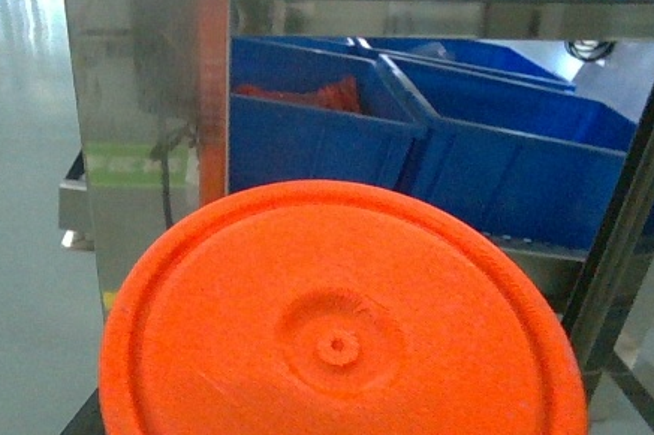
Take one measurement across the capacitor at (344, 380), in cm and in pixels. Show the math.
True span ≈ 5.2 cm
Endpoints: (99, 380), (581, 380)
Apparent span = 581 − 99 = 482 px
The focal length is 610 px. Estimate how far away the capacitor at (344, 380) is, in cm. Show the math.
Distance = focal length × true span ÷ apparent span = 610 × 5.2 ÷ 482 = 6.6 cm
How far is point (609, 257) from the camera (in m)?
0.83
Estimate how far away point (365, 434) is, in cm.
6.2
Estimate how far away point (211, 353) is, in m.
0.07
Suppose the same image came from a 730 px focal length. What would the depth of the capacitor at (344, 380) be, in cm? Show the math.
Distance = focal length × true span ÷ apparent span = 730 × 5.2 ÷ 482 = 7.9 cm
